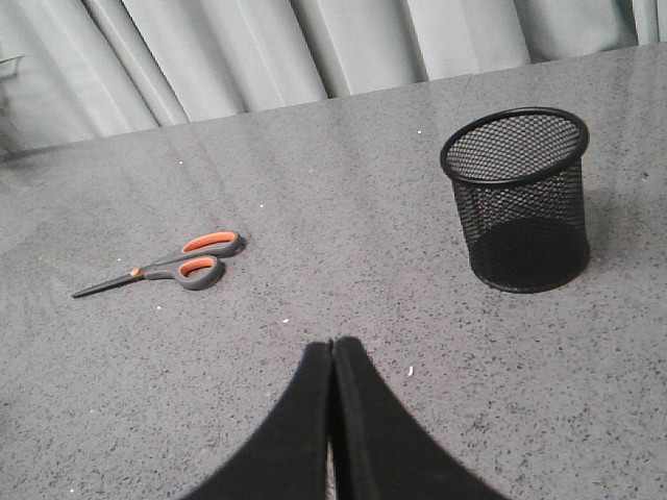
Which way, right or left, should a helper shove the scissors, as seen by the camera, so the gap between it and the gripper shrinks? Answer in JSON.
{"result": "right"}
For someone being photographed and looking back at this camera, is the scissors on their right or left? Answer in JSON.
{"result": "right"}
